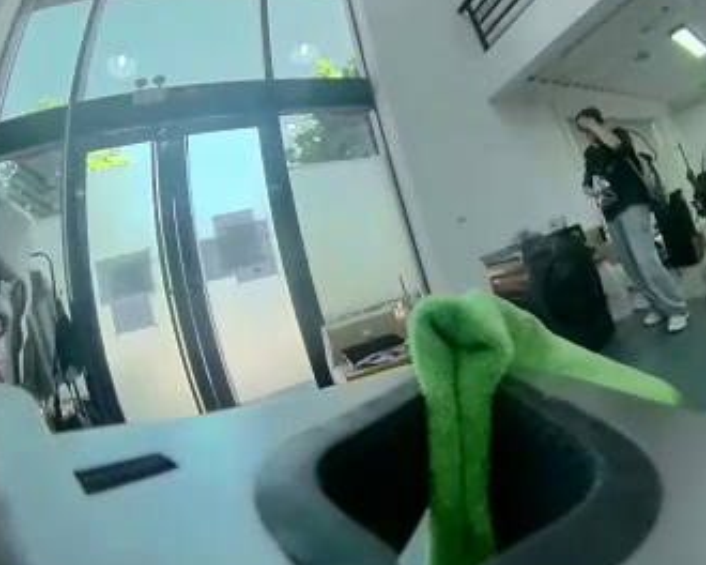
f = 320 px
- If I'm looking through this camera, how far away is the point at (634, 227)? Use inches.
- I'd estimate 56.2 inches.
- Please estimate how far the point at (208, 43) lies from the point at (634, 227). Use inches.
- Roughly 145.7 inches.
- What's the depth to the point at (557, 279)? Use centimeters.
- Close to 167.4 centimeters.
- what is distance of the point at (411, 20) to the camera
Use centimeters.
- It's roughly 250.8 centimeters from the lens.
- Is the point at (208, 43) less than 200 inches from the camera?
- Yes
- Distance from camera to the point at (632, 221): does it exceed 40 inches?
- Yes
